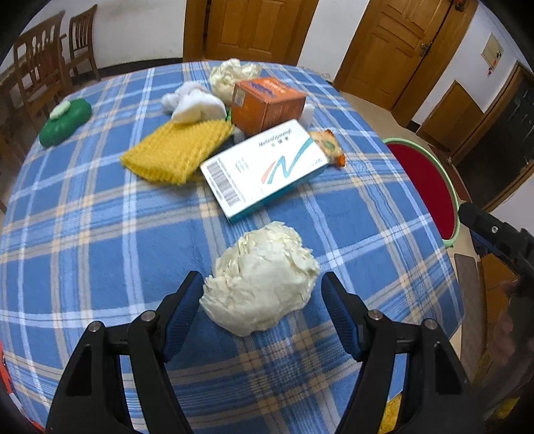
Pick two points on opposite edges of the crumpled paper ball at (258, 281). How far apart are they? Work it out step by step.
True size ≈ 4.9 cm
Edges: (231, 246), (285, 315)
Apparent size = sqrt((285 - 231)^2 + (315 - 246)^2) = 88 px
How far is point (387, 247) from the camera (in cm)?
17.1
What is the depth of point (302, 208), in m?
0.173
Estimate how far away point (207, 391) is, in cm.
9.4
